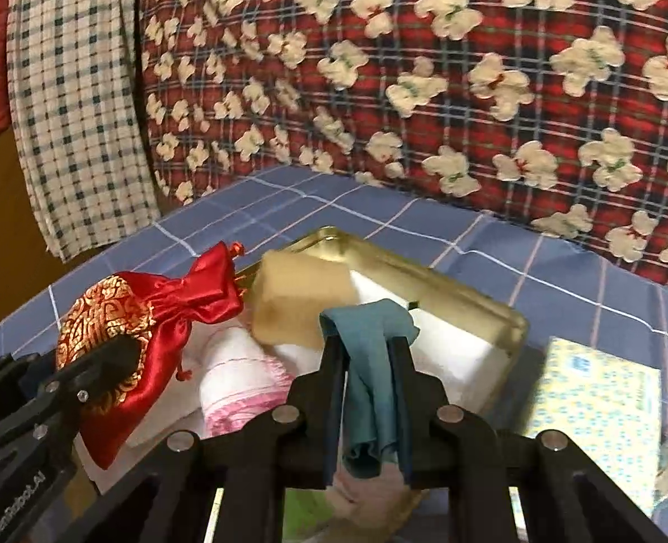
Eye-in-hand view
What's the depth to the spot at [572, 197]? 12.5 inches.
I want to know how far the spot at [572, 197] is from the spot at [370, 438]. 14.4 inches.
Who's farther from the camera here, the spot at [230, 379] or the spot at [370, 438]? The spot at [230, 379].
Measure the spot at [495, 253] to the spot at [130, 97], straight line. 35.3 inches.
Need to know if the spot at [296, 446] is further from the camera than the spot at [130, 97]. Nope.
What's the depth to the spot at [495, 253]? 13.6 inches.
